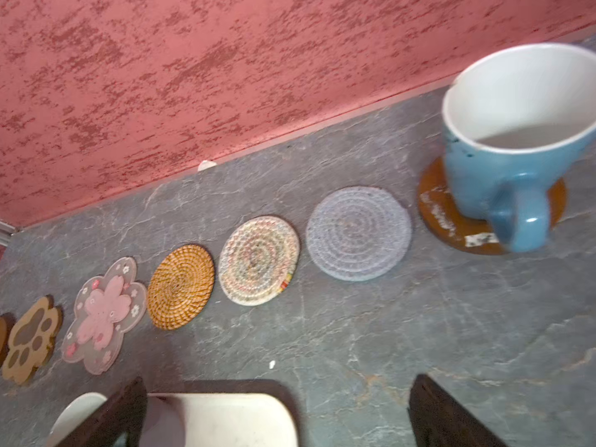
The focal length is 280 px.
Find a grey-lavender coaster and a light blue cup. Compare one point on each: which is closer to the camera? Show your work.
Grey-lavender coaster: at (360, 223), depth: about 29.8 cm
Light blue cup: at (529, 104), depth: about 20.2 cm
Comparison: 20.2 < 29.8
Closer: light blue cup
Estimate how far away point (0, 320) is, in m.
0.494
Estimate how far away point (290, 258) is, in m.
0.315
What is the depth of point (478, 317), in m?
0.228
